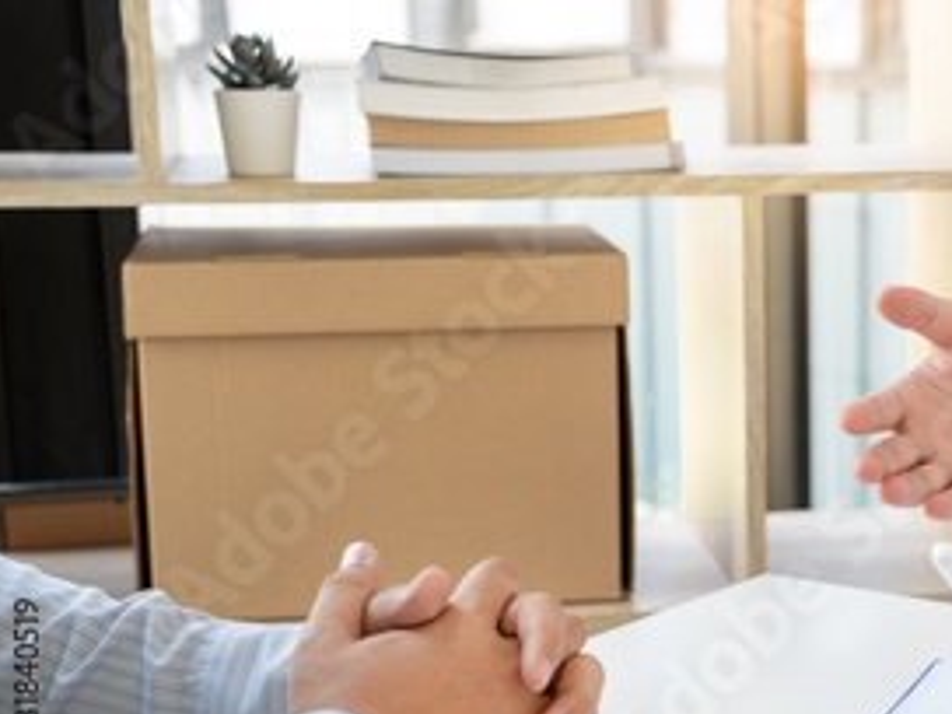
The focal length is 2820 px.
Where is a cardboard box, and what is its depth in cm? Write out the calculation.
Position in the image: (376, 407)
Edge pixels: (131, 414), (624, 404)
Span in pixels = √((624 - 131)² + (414 - 404)²) = 493 px
Real span ≈ 36.2 cm
Depth = focal length · real span / span in pixels = 2820 · 36.2 / 493 = 207.1 cm
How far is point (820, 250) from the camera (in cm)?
276.0
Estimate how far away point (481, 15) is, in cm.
256.6
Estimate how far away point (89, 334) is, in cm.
241.4
